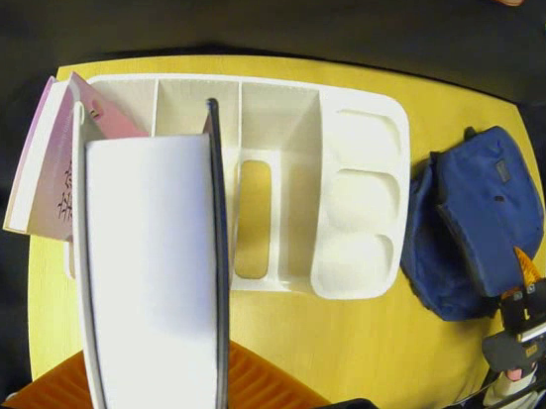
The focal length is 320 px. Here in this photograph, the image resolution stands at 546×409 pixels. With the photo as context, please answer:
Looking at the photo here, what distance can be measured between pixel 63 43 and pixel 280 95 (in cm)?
31.3

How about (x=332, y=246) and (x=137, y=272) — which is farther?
(x=332, y=246)

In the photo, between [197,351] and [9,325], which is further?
[9,325]

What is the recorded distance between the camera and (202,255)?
2.81 inches

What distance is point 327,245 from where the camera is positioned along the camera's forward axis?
1.032 feet

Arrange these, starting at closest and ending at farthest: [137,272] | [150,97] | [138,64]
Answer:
[137,272] → [150,97] → [138,64]

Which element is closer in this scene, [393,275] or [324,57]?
[393,275]

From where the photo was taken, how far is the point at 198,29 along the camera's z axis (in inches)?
14.26

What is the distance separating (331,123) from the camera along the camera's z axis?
1.023 feet

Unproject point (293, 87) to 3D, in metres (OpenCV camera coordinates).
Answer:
(0.028, -0.129, 0.298)

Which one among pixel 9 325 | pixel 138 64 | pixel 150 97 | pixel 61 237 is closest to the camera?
pixel 61 237

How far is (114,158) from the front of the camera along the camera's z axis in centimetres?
6.6

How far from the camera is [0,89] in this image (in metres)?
0.33

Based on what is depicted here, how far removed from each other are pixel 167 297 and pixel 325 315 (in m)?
0.43

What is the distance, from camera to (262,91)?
30.0 centimetres

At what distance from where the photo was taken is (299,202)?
15.00 inches

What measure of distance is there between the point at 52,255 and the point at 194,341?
402 mm

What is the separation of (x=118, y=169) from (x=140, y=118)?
293 millimetres

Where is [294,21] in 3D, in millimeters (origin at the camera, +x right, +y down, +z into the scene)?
(51, -268, 357)

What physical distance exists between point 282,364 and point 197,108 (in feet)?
1.36

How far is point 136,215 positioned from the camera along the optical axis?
0.218 ft

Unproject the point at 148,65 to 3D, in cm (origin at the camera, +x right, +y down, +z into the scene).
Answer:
(-18.3, -25.8, 43.7)

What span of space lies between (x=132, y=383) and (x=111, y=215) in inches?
1.97
